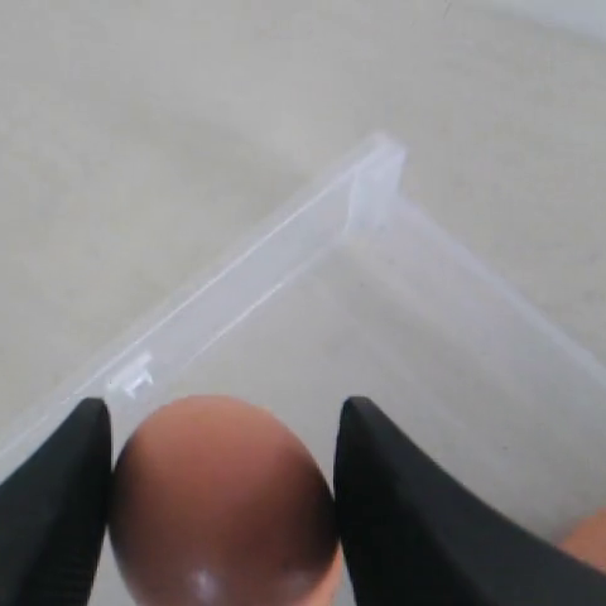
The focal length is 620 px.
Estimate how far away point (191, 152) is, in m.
0.432
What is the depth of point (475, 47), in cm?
43.2
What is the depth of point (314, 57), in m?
0.452
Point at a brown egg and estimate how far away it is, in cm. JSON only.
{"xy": [224, 508], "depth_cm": 9.7}
